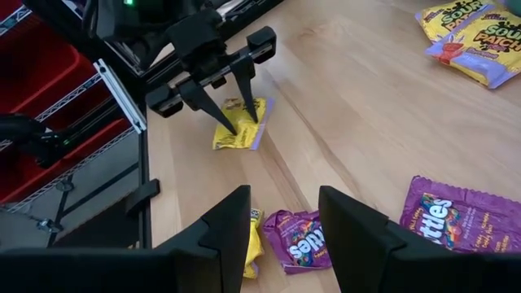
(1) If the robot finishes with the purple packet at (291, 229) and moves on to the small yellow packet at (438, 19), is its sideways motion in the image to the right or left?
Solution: right
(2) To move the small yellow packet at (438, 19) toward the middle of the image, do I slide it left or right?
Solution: left
